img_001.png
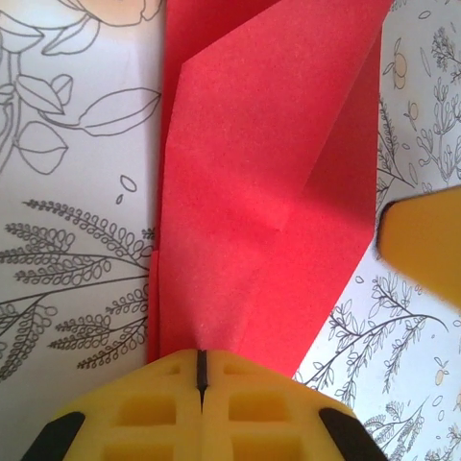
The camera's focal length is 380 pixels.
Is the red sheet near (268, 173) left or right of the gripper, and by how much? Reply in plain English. Estimate: 18 mm to the right.
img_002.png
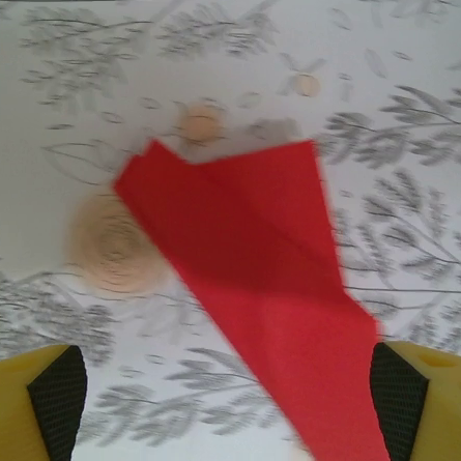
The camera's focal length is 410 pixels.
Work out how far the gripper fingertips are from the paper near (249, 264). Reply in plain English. Around 65 mm to the paper near (249, 264).
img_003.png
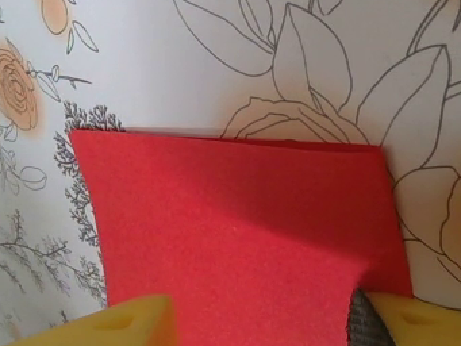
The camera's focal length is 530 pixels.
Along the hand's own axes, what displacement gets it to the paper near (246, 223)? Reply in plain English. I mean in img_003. Approximately 4 mm to the left, 8 mm up and 17 mm forward.
